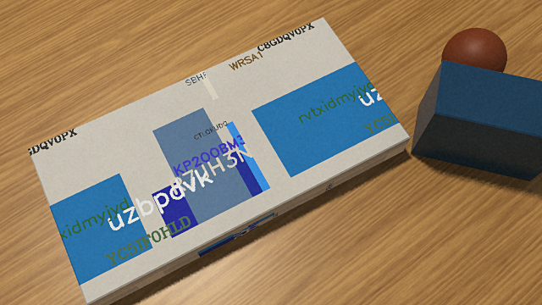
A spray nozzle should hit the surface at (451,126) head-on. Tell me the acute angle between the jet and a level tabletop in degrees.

0°

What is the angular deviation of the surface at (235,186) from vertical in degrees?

90°

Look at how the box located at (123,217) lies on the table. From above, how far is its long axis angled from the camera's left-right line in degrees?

28°

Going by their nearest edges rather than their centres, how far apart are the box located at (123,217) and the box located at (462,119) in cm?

0.5 centimeters

